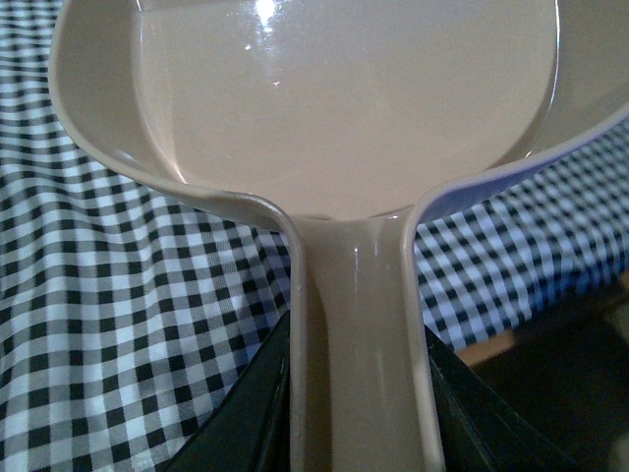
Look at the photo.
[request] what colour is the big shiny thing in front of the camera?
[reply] it's a pale beige colour.
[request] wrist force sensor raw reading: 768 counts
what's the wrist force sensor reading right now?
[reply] the wrist force sensor reads 768 counts.
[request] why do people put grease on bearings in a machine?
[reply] grease cuts down friction and wear so the parts turn smoothly.
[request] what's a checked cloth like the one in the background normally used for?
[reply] covering a table or bed
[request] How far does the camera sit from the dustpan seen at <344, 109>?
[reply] Depth: 6.8 in.
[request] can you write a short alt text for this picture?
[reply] a glossy beige scoop-shaped object with a long handle, held up in front of a dark and white checked cloth.
